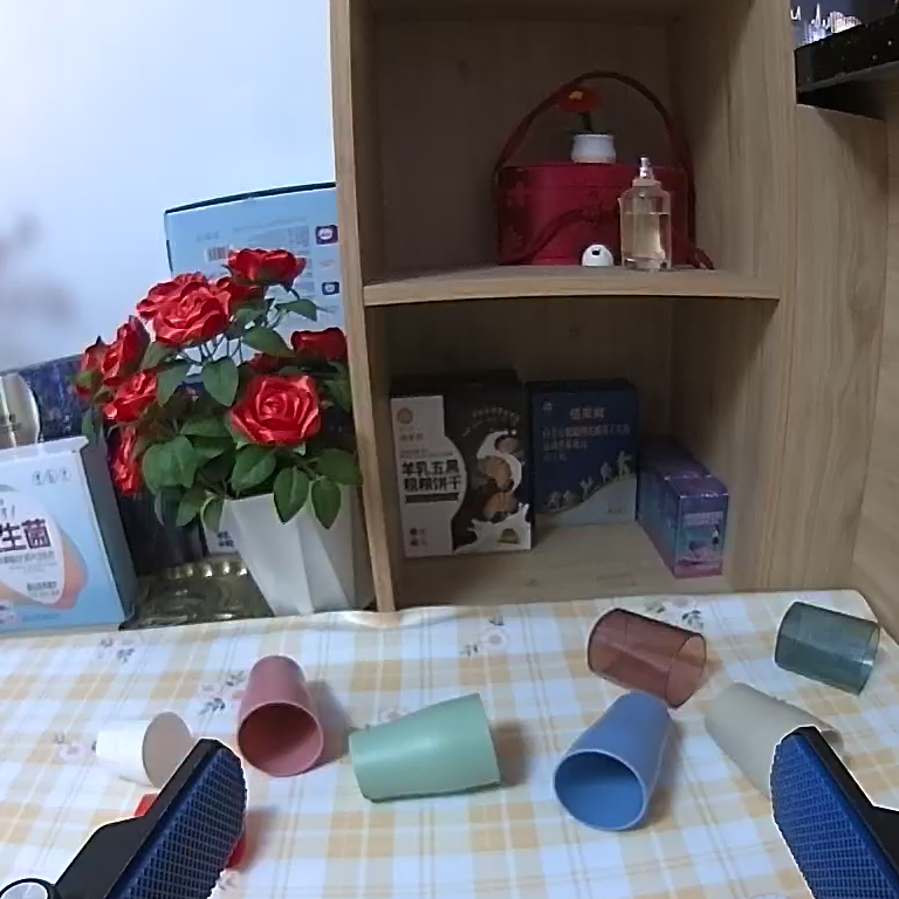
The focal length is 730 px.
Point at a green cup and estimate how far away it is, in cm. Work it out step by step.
Pixel: (438, 750)
Edges: (355, 771), (491, 737)
Size in pixels = sqrt((491 - 355)^2 + (771 - 737)^2) = 140 px
Actual size ≈ 10.5 cm
Depth = focal length * actual size / size in pixels = 730 * 10.5 / 140 = 54.8 cm
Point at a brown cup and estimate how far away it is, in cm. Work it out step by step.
Pixel: (632, 650)
Edges: (590, 637), (701, 675)
Size in pixels = sqrt((701 - 590)^2 + (675 - 637)^2) = 117 px
Actual size ≈ 10.7 cm
Depth = focal length * actual size / size in pixels = 730 * 10.7 / 117 = 66.8 cm
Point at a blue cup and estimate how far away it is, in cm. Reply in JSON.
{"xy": [613, 797], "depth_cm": 51.4}
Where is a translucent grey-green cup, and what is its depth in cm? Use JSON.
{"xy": [821, 645], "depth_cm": 63.0}
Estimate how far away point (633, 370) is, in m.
1.025
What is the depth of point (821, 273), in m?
0.644
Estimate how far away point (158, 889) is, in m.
0.082
